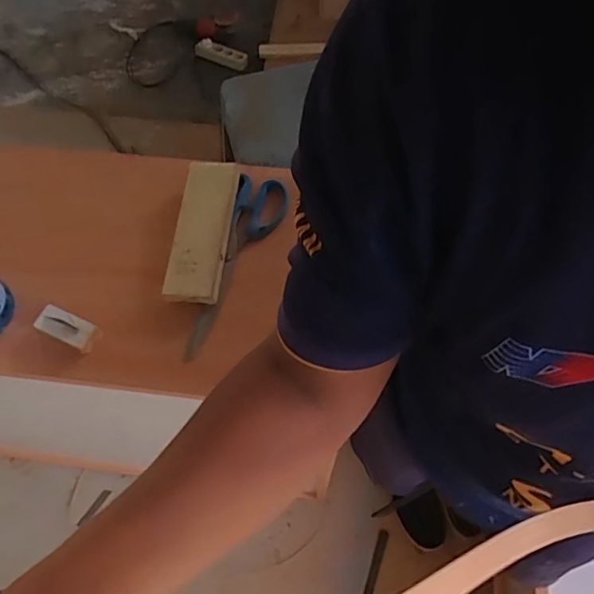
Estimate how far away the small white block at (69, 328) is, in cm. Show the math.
Edges: (39, 313), (93, 340)
Physical size across the view ≈ 5.6 cm
Apparent size = √((93 − 39)² + (340 − 313)²) = 60 px
Focal length ≈ 550 px
Depth = focal length × physical size ÷ apparent size = 550 × 5.6 ÷ 60 = 51.3 cm
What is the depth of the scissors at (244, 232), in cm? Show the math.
Edges: (247, 175), (187, 362)
Physical size across the view ≈ 19.4 cm
Apparent size = √((247 − 187)² + (362 − 175)²) = 196 px
Depth = focal length × physical size ÷ apparent size = 550 × 19.4 ÷ 196 = 54.4 cm
